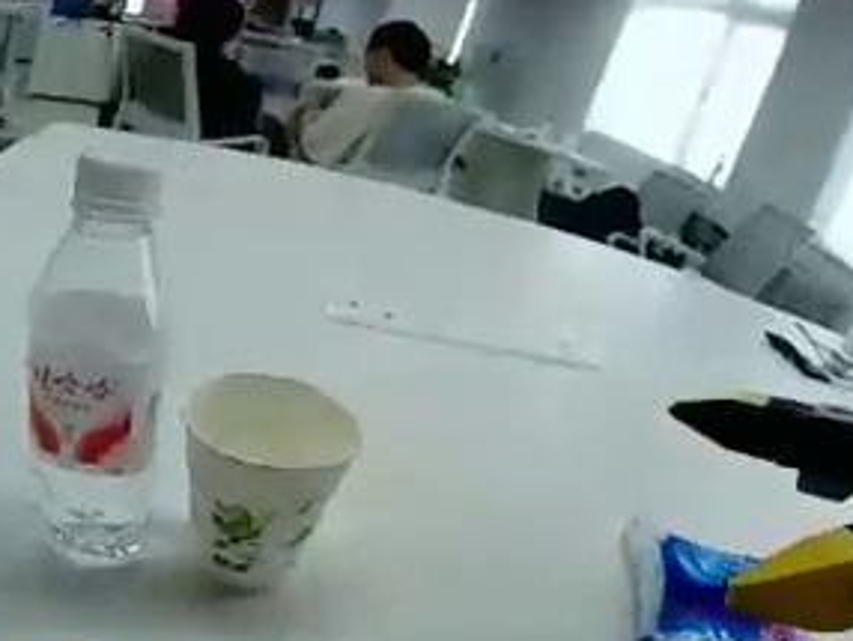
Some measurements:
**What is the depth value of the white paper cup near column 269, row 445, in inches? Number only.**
10.4

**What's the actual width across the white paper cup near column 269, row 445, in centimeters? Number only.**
6.0

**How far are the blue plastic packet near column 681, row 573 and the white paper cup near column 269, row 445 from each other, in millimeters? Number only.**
248

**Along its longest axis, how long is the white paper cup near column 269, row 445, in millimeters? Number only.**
93

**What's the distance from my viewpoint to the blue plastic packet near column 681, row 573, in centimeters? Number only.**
34.4

